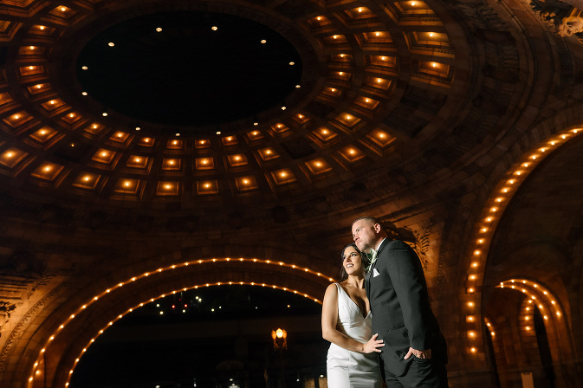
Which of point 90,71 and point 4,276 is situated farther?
point 4,276

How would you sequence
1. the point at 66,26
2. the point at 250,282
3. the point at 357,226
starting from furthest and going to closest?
the point at 250,282
the point at 66,26
the point at 357,226

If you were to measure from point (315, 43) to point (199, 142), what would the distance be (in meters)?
7.24

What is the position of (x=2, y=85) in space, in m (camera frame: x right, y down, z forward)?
(-9.19, -3.45, 16.12)

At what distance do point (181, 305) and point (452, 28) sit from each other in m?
27.2

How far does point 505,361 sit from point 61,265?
22.5 metres

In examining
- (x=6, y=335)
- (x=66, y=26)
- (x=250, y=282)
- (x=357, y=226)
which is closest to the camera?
(x=357, y=226)

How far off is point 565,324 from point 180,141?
18497 millimetres

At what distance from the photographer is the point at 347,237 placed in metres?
22.7

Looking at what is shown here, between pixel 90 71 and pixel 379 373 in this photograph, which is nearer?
pixel 379 373

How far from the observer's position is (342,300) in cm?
516

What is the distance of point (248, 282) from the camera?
24554 mm

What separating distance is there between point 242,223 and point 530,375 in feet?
51.9

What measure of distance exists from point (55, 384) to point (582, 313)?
2341 cm

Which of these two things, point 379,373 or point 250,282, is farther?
point 250,282

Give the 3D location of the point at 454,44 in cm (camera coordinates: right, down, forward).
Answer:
(460, -422, 1424)

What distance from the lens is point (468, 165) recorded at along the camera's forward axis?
19.2 m

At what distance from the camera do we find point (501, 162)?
17.8m

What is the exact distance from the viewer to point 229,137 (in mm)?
20577

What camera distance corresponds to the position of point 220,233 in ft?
77.8

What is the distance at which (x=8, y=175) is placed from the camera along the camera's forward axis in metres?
19.9

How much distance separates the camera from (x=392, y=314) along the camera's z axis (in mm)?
4406

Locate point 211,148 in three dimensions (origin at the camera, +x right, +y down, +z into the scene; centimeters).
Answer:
(-334, -191, 2117)
